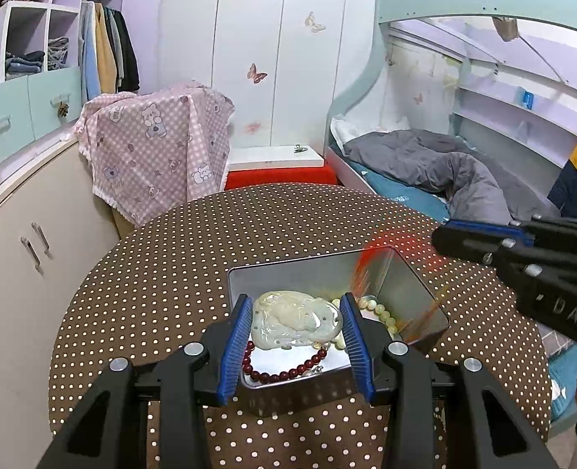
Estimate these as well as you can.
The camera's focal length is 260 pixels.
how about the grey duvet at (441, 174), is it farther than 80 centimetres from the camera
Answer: yes
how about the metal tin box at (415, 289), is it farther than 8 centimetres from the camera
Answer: yes
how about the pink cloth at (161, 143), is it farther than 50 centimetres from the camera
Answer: yes
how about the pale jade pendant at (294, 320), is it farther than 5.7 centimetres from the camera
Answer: yes
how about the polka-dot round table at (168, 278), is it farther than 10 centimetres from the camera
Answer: yes
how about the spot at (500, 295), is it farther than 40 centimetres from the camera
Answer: no
